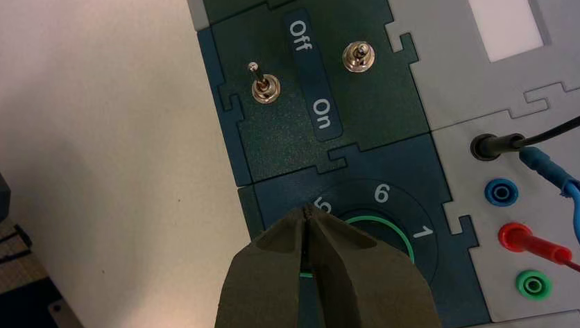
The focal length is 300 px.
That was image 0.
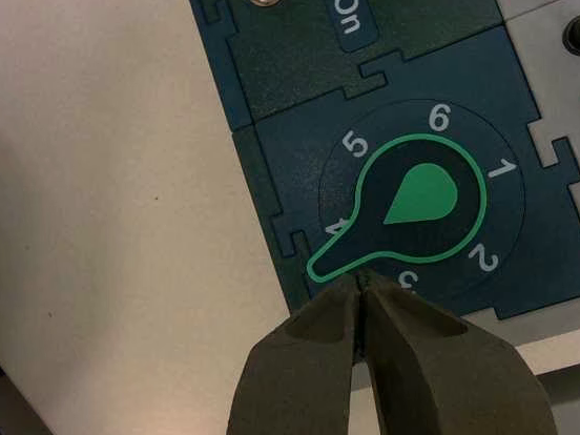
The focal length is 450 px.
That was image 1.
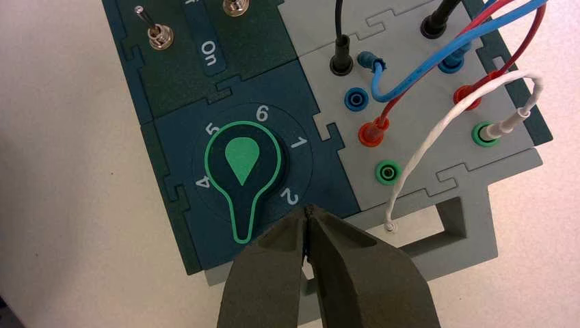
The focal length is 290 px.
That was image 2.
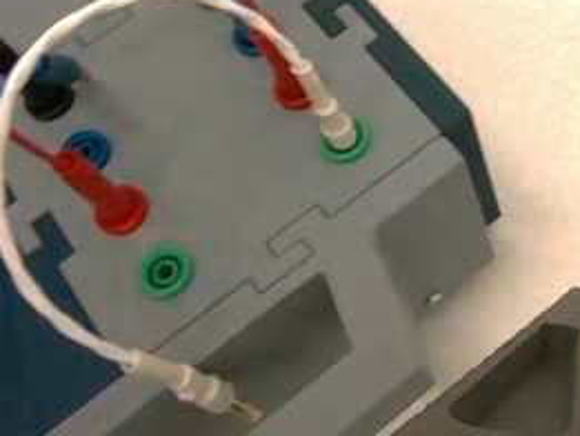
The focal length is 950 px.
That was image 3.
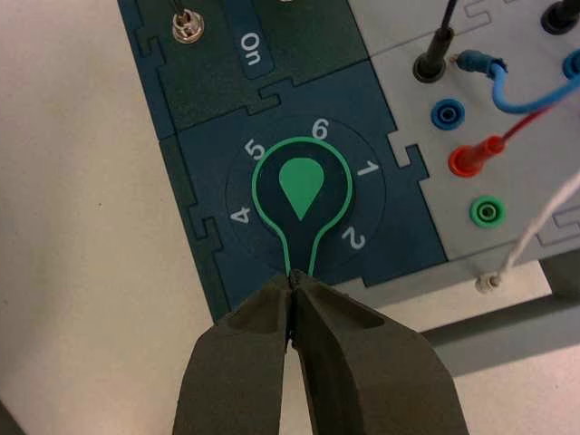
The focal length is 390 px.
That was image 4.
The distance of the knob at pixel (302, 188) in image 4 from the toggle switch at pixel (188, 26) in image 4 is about 10.3 centimetres.
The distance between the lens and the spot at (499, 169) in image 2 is 15.6 centimetres.
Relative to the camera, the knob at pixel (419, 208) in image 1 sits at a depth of 13.8 centimetres.
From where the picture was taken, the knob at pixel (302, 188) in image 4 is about 15.7 centimetres away.
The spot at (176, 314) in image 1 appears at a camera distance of 28.7 centimetres.
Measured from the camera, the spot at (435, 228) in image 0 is 15.0 centimetres away.
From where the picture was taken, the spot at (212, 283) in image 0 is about 26.6 centimetres away.
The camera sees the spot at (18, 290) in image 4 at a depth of 28.9 centimetres.
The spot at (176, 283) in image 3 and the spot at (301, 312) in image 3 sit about 3.2 centimetres from each other.
